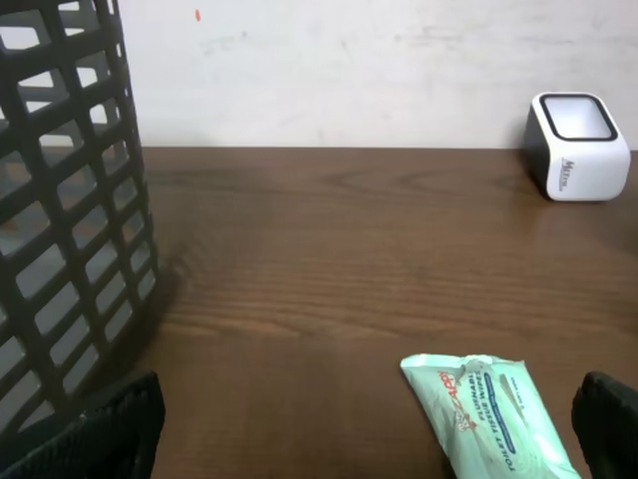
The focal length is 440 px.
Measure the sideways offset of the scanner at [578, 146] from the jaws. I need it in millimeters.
right by 220
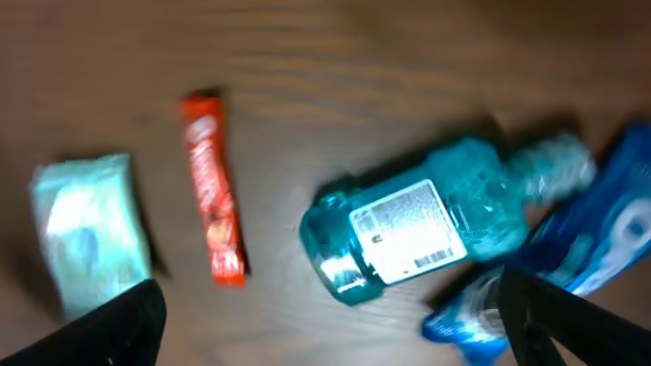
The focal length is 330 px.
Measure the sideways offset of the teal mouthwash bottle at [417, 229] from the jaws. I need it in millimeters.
right by 57
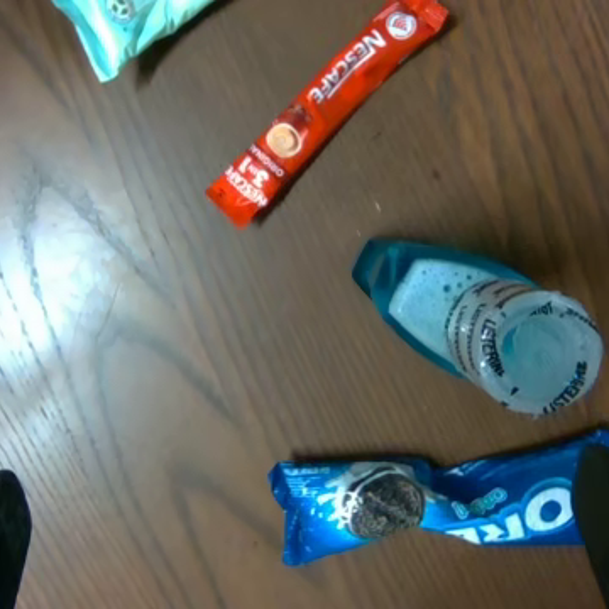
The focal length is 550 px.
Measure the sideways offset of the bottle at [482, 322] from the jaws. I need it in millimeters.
right by 50
